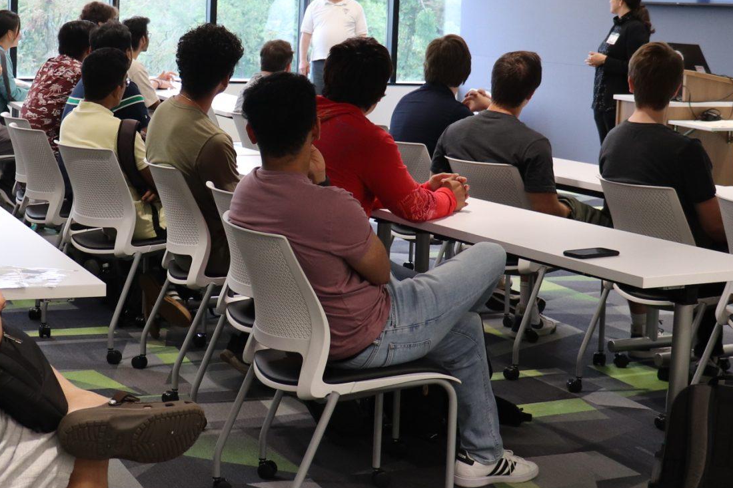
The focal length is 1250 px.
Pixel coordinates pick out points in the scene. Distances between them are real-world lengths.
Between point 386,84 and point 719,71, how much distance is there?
679 centimetres

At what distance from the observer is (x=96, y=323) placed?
19.0ft

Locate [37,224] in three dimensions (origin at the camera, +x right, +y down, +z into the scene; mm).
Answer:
(-1754, -101, 6526)

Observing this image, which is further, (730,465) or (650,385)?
(650,385)

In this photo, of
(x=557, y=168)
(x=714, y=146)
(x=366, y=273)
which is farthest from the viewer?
(x=714, y=146)

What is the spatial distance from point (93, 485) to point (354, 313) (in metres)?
1.03

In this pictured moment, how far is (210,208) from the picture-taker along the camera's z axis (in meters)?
4.71

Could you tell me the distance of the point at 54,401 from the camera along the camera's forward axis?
2445 mm

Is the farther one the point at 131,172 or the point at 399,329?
the point at 131,172

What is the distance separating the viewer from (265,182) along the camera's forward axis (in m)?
3.48

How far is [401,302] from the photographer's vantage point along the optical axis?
140 inches

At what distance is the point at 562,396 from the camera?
5.06 metres

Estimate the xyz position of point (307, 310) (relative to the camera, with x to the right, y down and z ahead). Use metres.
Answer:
(-0.16, 0.18, 3.34)

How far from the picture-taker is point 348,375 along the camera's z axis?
346cm

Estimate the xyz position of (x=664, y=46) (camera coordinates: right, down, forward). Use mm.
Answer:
(1128, -765, 4975)

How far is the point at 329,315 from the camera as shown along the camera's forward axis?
3.40 m

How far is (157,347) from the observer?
17.7 feet

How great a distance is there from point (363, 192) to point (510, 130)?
1.24 metres

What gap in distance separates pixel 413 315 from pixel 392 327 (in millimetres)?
77

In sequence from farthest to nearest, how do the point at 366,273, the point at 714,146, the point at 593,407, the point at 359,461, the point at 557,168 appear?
the point at 714,146
the point at 557,168
the point at 593,407
the point at 359,461
the point at 366,273

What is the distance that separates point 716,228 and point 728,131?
1.79 metres

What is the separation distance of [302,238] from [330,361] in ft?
1.18
